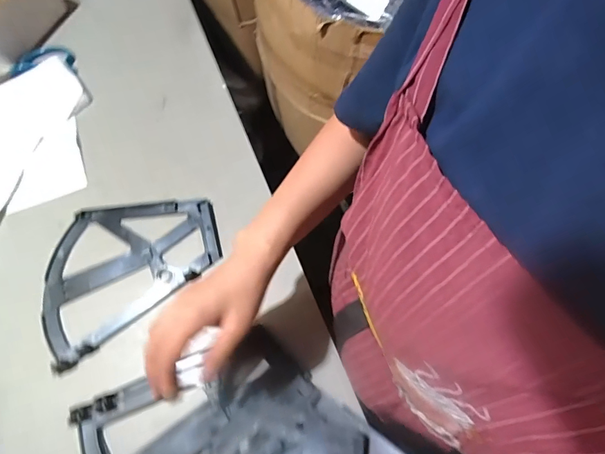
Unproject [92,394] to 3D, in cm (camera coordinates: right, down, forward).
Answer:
(-26.4, 21.1, 48.6)

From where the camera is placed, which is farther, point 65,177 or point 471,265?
point 65,177

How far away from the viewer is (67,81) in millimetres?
670

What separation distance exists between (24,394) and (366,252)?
1.596 ft

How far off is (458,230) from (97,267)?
50.9 centimetres

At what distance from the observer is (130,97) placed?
0.693 meters

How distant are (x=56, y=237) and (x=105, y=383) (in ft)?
0.785

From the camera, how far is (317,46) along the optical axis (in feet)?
1.904

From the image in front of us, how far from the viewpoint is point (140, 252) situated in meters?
0.553

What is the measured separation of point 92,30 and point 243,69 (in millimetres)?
388

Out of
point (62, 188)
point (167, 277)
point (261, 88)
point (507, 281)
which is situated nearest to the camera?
point (507, 281)

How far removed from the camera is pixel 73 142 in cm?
65.0

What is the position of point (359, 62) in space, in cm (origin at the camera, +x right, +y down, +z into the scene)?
(8.6, -25.0, 58.9)

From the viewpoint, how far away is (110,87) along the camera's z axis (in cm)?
68.8

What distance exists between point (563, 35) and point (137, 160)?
2.180 feet

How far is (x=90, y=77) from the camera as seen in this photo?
692 mm

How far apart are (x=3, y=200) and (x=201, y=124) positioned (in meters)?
0.341

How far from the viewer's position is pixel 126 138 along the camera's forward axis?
692mm

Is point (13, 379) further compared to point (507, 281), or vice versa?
point (13, 379)

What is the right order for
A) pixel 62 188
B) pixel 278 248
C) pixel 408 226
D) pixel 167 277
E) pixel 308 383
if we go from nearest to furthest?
pixel 408 226 → pixel 278 248 → pixel 308 383 → pixel 167 277 → pixel 62 188

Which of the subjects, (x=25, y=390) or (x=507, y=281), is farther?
(x=25, y=390)

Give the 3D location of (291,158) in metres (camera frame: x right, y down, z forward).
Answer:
(-0.037, -0.231, 1.302)

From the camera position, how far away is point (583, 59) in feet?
0.571
